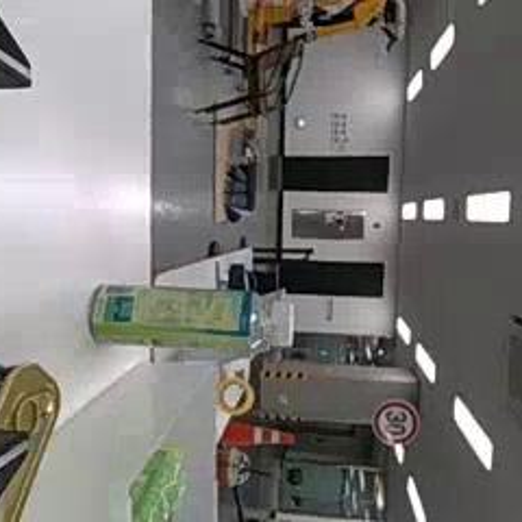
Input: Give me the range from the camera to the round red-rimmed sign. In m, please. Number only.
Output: 4.62
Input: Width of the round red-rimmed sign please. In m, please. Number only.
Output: 0.44
